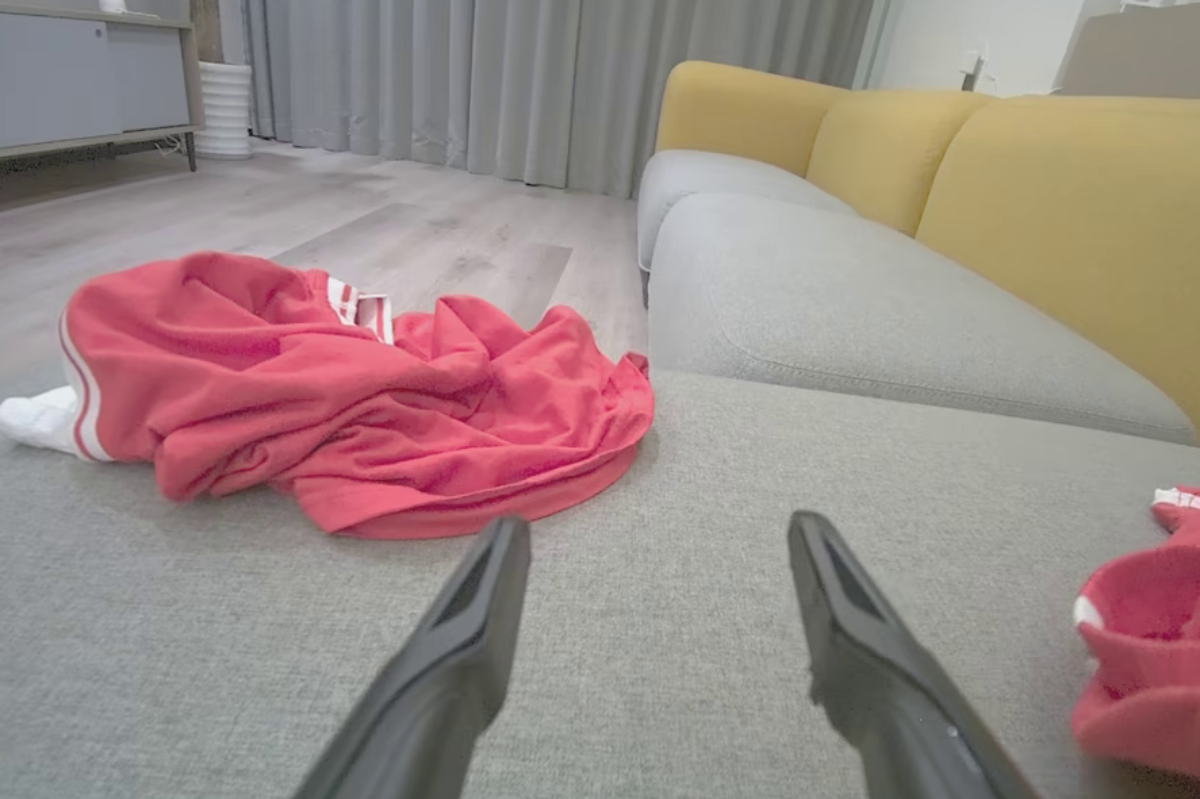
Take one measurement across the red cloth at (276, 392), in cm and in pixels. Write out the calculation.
True size ≈ 22.3 cm
Opposite edges: (68, 359), (635, 450)
Apparent size = √((635 − 68)² + (450 − 359)²) = 574 px
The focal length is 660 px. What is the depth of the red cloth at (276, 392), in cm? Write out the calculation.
Depth = focal length × true size / apparent size = 660 × 22.3 / 574 = 25.6 cm
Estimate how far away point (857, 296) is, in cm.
76.8
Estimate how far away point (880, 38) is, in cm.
298.4
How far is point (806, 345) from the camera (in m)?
0.656
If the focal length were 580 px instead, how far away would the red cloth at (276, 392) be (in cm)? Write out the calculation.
Depth = focal length × true size / apparent size = 580 × 22.3 / 574 = 22.5 cm
